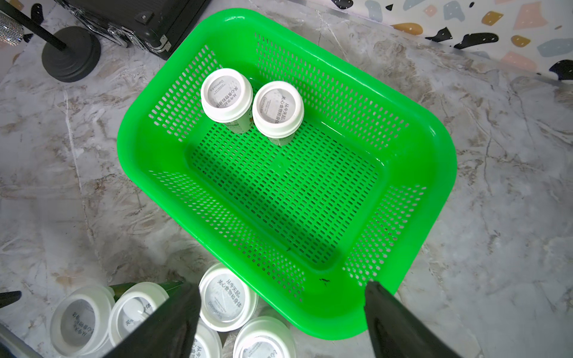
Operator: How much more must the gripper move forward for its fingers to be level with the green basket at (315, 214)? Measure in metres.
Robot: 0.193 m
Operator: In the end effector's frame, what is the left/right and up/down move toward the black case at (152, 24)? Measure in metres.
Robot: left: 0.223 m, up: 0.153 m
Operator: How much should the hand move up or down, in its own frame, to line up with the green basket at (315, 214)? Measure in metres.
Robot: down: 0.098 m
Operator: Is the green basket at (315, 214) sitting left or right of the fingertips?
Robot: right
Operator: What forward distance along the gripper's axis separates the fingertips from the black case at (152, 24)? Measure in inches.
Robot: 13.6 in
